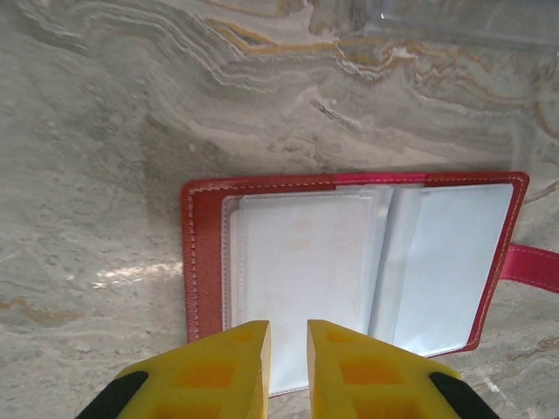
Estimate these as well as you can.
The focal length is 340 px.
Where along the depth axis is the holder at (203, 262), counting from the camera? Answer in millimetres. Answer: 123 millimetres
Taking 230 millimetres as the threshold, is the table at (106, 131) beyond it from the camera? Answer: nope
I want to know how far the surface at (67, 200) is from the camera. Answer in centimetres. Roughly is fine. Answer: 11 centimetres
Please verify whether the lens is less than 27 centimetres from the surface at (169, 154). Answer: yep
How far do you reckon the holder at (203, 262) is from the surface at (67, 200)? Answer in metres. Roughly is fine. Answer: 0.05 metres
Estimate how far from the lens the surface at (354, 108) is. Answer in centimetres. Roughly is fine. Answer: 13 centimetres
